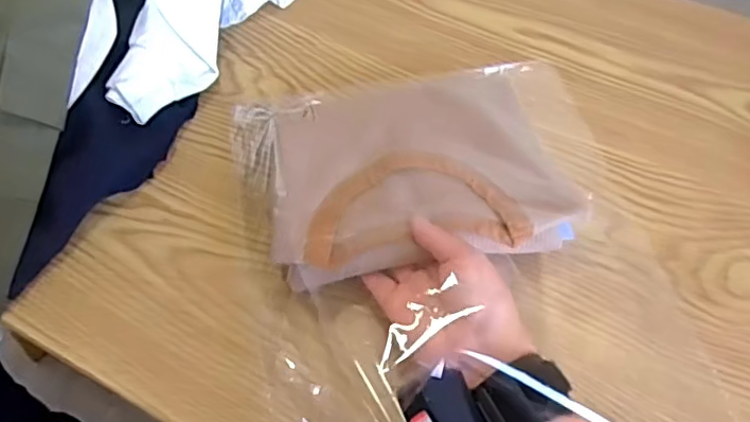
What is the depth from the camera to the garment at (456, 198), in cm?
45.4
